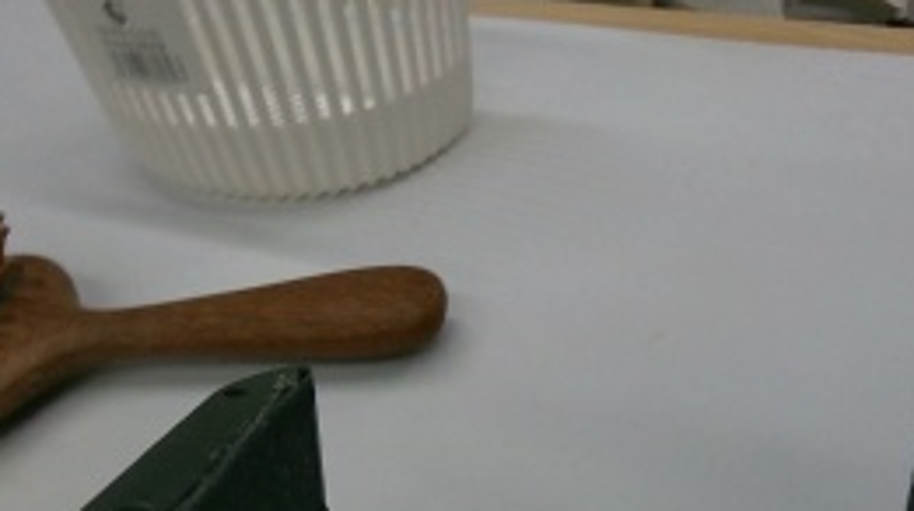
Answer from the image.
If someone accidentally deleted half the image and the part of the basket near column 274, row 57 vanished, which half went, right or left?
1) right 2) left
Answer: 2)
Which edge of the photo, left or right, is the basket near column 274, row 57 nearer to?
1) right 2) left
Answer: 2)
